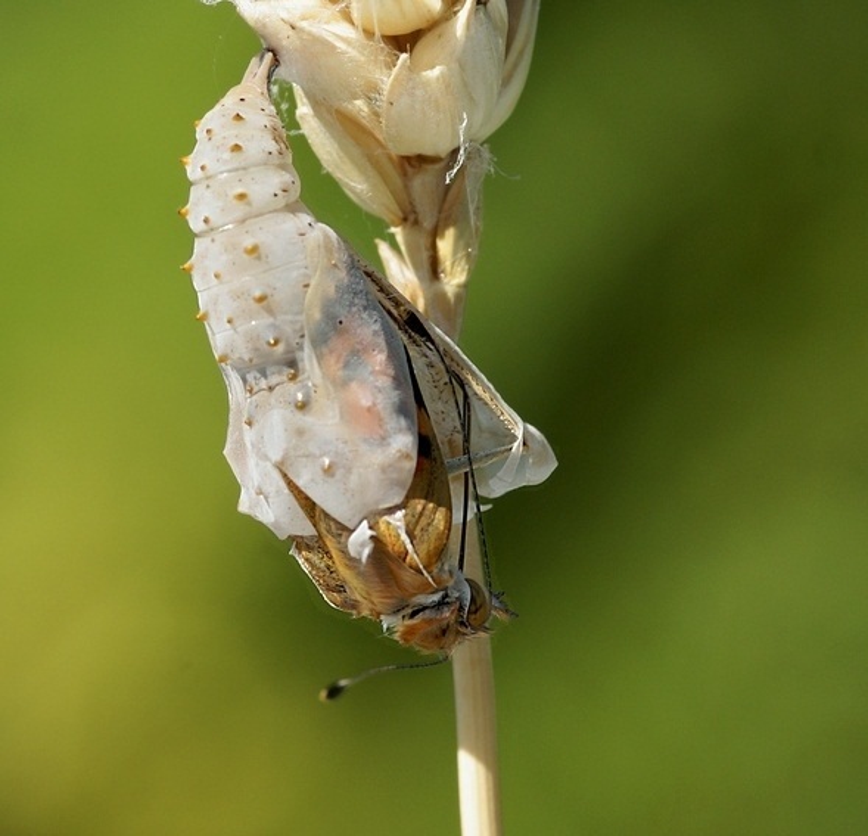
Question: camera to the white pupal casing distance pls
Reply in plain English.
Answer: 9.2 cm.

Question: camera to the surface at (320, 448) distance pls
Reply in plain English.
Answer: 9.2 cm.

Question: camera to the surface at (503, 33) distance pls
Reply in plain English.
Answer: 9.3 cm.

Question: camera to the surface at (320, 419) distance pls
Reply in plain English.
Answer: 9.2 cm.

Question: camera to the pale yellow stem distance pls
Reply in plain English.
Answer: 8.9 cm.

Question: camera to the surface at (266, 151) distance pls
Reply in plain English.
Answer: 9.2 cm.

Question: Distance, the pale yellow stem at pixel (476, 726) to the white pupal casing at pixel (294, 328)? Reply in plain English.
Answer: About 2.0 cm apart.

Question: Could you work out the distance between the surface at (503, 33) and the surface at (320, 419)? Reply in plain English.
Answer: Looks like 2.0 cm.

